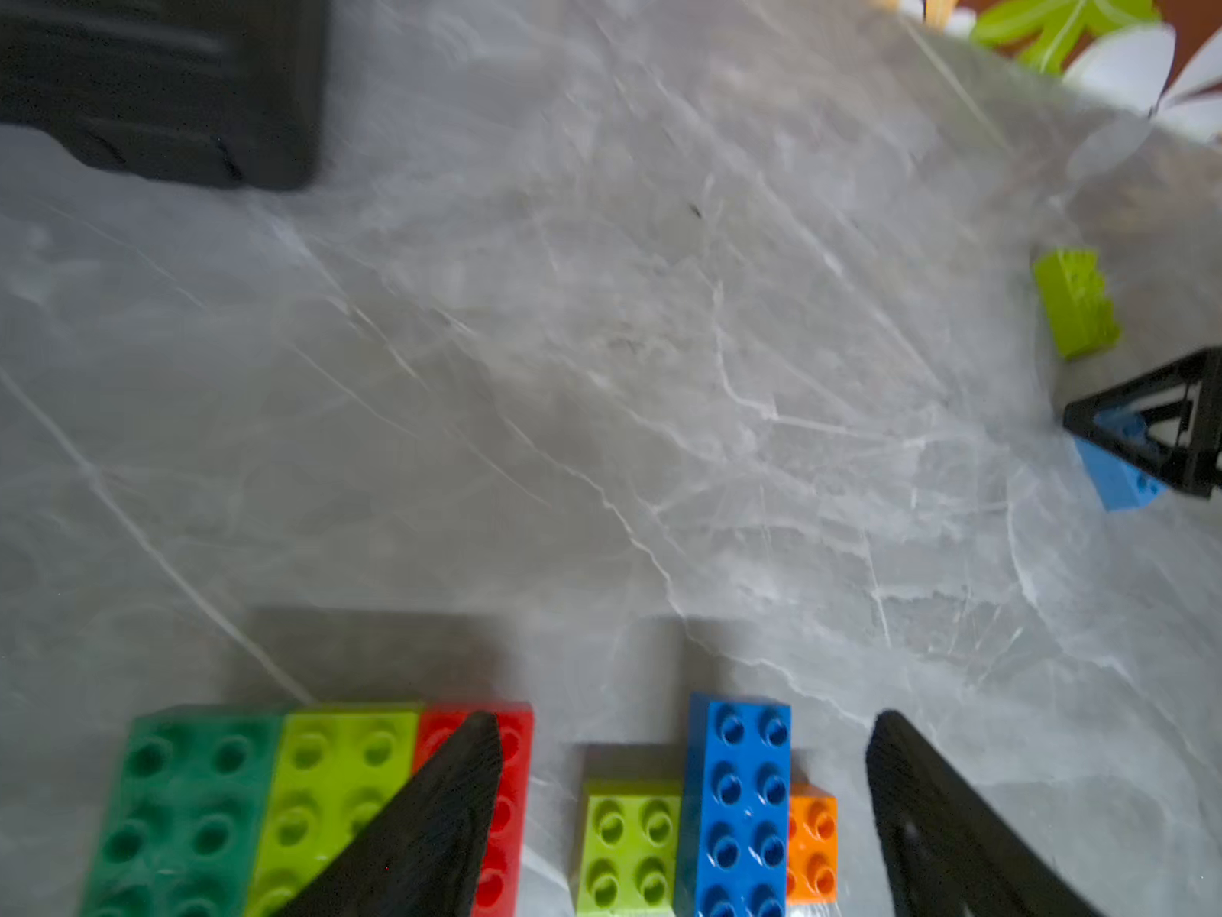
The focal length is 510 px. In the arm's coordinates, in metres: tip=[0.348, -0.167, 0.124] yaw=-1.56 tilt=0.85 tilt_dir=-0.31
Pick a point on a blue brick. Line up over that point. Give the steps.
Blue brick: at (735, 788)
Where the gripper would land: (583, 688)
Offset right in the picture ≈ 0.044 m
Offset up in the picture ≈ -0.026 m
Picture right, in the arm's axes = (cos(yaw), sin(yaw)) = (cos(-1.56), sin(-1.56)) = (0.011, -1.000)
Picture up, in the arm's axes = (-sin(yaw), cos(yaw)) = (1.000, 0.011)
Move = offset right × picture right + offset up × picture up = 0.044 × (0.011, -1.000) + (-0.026) × (1.000, 0.011) = (-0.026, -0.044) m
New position = tip + move = (0.348, -0.167) + (-0.026, -0.044) = (0.322, -0.211) m
Distance to move = √((-0.026)² + (-0.044)²) = 0.051 m
Lined up to begin with (within 0.02 m)? 0.051 ≥ 0.02, so no
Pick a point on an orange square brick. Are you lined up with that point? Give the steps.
Orange square brick: at (811, 804)
Where the gripper would land: (583, 688)
Offset right in the picture ≈ 0.085 m
Offset up in the picture ≈ -0.039 m
Picture right, in the arm's axes = (cos(yaw), sin(yaw)) = (cos(-1.56), sin(-1.56)) = (0.011, -1.000)
Picture up, in the arm's axes = (-sin(yaw), cos(yaw)) = (1.000, 0.011)
Move = offset right × picture right + offset up × picture up = 0.085 × (0.011, -1.000) + (-0.039) × (1.000, 0.011) = (-0.038, -0.085) m
New position = tip + move = (0.348, -0.167) + (-0.038, -0.085) = (0.310, -0.252) m
Distance to move = √((-0.038)² + (-0.085)²) = 0.093 m
Lined up (within 0.02 m)? 0.093 ≥ 0.02, so no
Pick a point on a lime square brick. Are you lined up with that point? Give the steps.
Lime square brick: at (633, 813)
Where the gripper would land: (583, 688)
Offset right in the picture ≈ 0.016 m
Offset up in the picture ≈ -0.036 m
Picture right, in the arm's axes = (cos(yaw), sin(yaw)) = (cos(-1.56), sin(-1.56)) = (0.011, -1.000)
Picture up, in the arm's axes = (-sin(yaw), cos(yaw)) = (1.000, 0.011)
Move = offset right × picture right + offset up × picture up = 0.016 × (0.011, -1.000) + (-0.036) × (1.000, 0.011) = (-0.036, -0.016) m
New position = tip + move = (0.348, -0.167) + (-0.036, -0.016) = (0.312, -0.183) m
Distance to move = √((-0.036)² + (-0.016)²) = 0.039 m
Lined up (within 0.02 m)? 0.039 ≥ 0.02, so no
